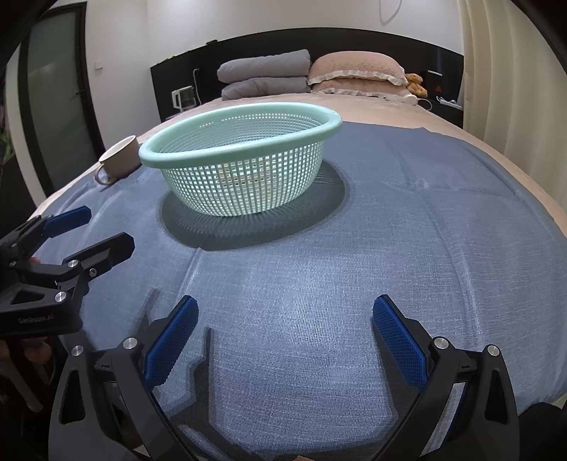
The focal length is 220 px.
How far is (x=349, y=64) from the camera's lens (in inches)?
40.18

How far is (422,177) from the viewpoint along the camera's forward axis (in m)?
0.234

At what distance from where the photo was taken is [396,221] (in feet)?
0.569

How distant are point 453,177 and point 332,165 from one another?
180 mm

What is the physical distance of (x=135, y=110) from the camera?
1.515 meters

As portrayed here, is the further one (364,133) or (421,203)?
(364,133)

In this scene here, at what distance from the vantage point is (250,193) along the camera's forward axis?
16.2 cm

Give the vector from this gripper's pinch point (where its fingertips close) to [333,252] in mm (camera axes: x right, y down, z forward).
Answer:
(35, -24, 24)

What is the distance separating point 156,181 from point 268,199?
214 millimetres

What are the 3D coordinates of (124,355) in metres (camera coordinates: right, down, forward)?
(-0.054, 0.041, 0.051)

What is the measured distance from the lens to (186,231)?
0.604ft

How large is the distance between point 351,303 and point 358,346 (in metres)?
0.028

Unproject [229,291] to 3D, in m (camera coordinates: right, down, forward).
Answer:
(-0.035, 0.036, 0.135)

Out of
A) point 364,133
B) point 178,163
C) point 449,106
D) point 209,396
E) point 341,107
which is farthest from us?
point 449,106

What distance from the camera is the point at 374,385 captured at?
0.272 ft

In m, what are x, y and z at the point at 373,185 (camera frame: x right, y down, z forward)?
(0.100, -0.055, 0.223)

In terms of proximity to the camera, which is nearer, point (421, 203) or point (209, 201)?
point (209, 201)

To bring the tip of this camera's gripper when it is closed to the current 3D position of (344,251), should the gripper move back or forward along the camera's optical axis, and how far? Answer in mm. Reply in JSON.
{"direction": "forward", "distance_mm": 23}

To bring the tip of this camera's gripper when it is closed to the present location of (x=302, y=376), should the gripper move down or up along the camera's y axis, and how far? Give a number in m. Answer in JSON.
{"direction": "down", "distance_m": 0.034}

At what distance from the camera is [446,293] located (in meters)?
0.113

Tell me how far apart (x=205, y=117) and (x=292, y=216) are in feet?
0.631

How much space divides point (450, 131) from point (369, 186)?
0.610 metres

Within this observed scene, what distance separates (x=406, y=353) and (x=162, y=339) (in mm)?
93

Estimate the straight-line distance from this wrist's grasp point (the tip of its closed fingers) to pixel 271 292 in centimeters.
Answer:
0.9

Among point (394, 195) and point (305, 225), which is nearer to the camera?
point (305, 225)

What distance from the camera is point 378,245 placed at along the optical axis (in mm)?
154

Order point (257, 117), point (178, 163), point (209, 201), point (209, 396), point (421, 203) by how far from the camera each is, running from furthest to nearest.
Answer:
point (257, 117) > point (421, 203) > point (209, 201) > point (178, 163) > point (209, 396)
